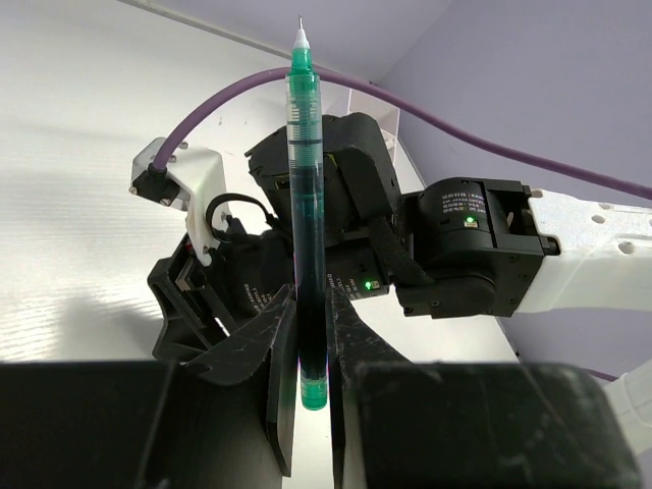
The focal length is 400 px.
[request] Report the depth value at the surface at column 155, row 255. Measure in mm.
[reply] about 380 millimeters
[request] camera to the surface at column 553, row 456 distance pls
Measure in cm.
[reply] about 2.9 centimeters
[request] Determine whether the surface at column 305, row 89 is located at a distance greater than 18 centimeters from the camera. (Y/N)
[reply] N
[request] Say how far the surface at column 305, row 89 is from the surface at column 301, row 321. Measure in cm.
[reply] about 7.0 centimeters
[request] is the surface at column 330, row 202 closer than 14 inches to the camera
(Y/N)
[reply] Y
